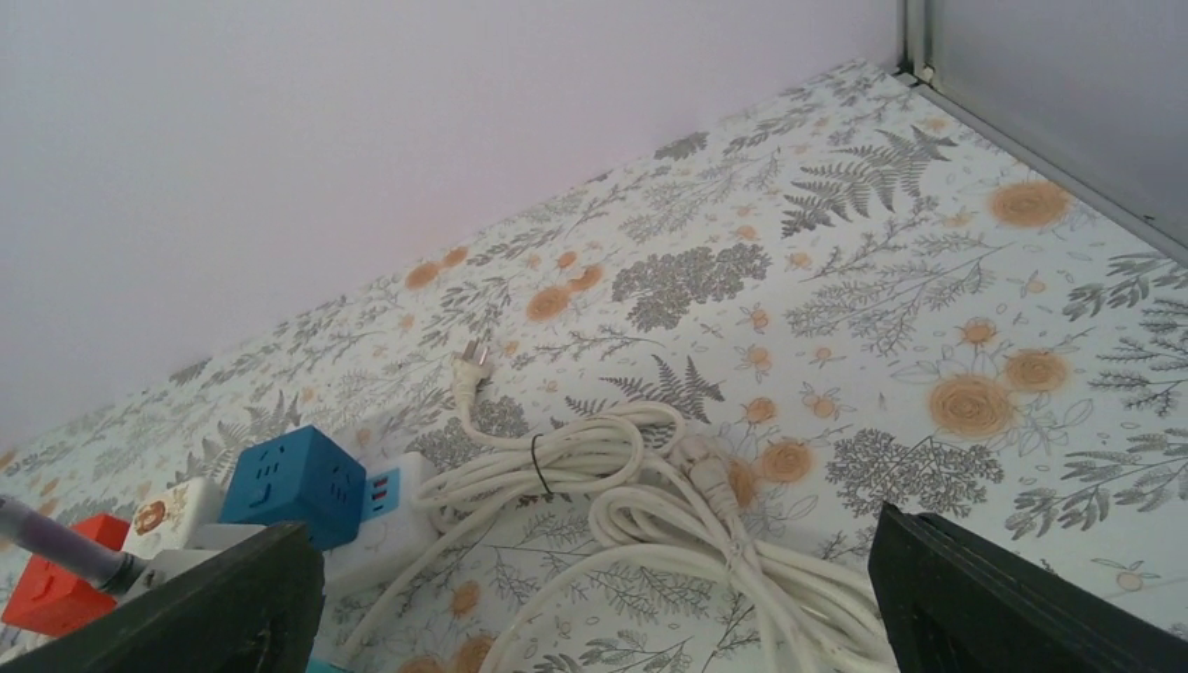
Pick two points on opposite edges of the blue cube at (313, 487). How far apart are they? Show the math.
Physical size ≈ 8.5 cm
Endpoints: (236, 465), (364, 502)
Apparent size = sqrt((364 - 236)^2 + (502 - 465)^2) = 133 px
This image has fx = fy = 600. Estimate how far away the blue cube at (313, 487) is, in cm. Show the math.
Depth = focal length * physical size / apparent size = 600 * 8.5 / 133 = 38.3 cm
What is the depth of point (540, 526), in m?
0.389
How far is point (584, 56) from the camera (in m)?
0.548
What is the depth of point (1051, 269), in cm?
37.1
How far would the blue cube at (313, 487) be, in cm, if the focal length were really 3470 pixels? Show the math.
Depth = focal length * physical size / apparent size = 3470 * 8.5 / 133 = 221.8 cm
